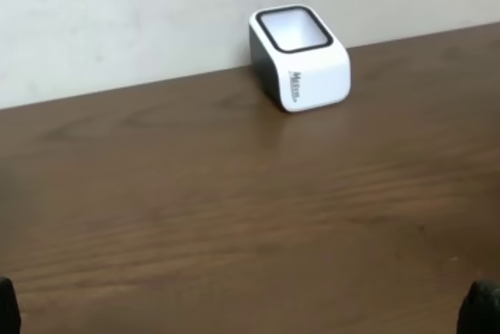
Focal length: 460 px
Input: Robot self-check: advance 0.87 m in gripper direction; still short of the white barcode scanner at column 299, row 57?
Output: Nope
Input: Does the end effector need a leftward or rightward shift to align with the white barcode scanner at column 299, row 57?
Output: right
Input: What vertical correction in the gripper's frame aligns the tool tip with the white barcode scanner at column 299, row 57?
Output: Down by 0.062 m
